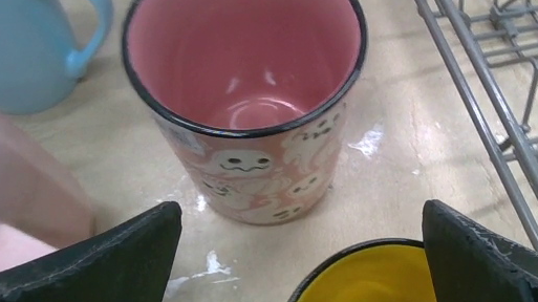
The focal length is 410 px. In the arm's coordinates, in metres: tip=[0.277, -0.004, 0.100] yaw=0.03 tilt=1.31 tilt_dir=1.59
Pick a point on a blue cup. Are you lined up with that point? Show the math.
Blue cup: at (35, 63)
Where the gripper would land, going straight down: (299, 260)
Offset right in the image ~ -0.144 m
Offset up in the image ~ 0.092 m
Image right, in the arm's axes = (cos(yaw), sin(yaw)) = (cos(0.03), sin(0.03)) = (1.000, 0.030)
Image up, in the arm's axes = (-sin(yaw), cos(yaw)) = (-0.030, 1.000)
Move = offset right * image right + offset up * image up = -0.144 * (1.000, 0.030) + 0.092 * (-0.030, 1.000) = (-0.147, 0.088) m
New position = tip + move = (0.277, -0.004) + (-0.147, 0.088) = (0.130, 0.084) m
Length of the move = sqrt((-0.147)**2 + 0.088**2) = 0.171 m
Lined up (within 0.02 m)? 0.171 >= 0.02, so no
